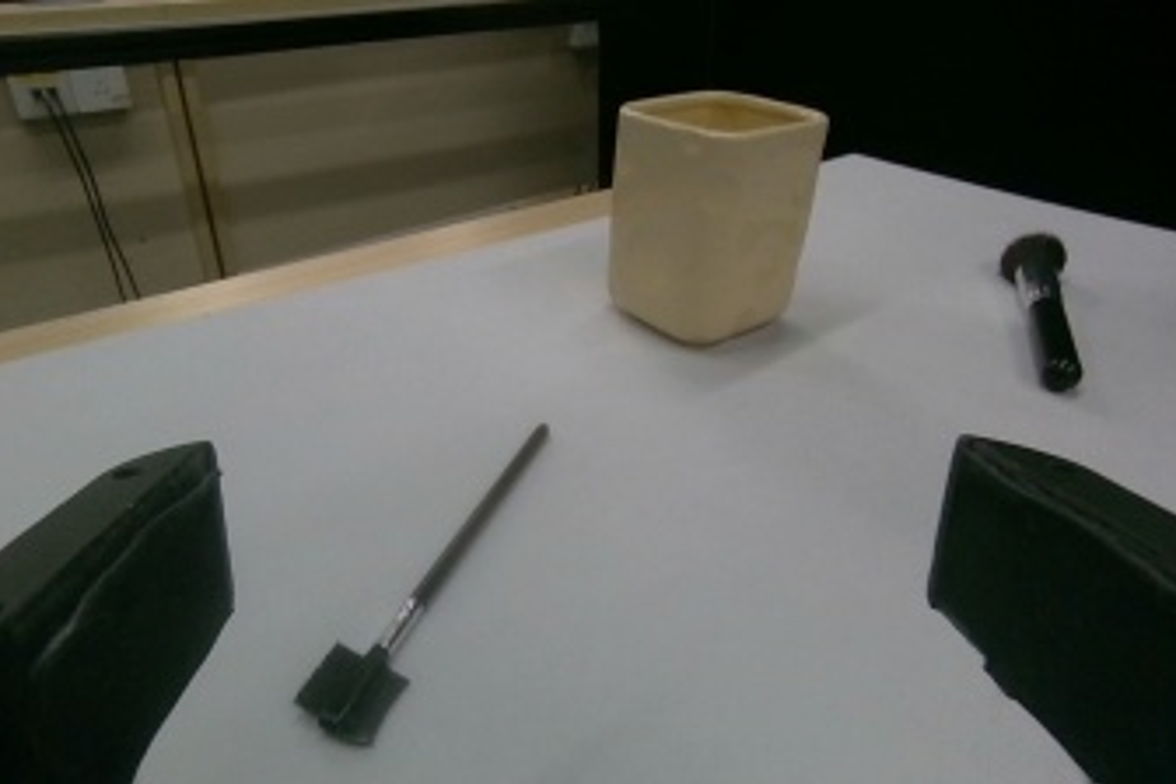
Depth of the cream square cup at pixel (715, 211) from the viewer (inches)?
roughly 13.7 in
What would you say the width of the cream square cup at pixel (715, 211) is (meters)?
roughly 0.098 m
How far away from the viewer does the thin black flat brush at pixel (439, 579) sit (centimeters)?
roughly 25.8 cm
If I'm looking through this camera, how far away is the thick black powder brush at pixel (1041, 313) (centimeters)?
roughly 39.7 cm
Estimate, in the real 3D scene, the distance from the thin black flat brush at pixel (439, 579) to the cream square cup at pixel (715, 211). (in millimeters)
roughly 212 mm
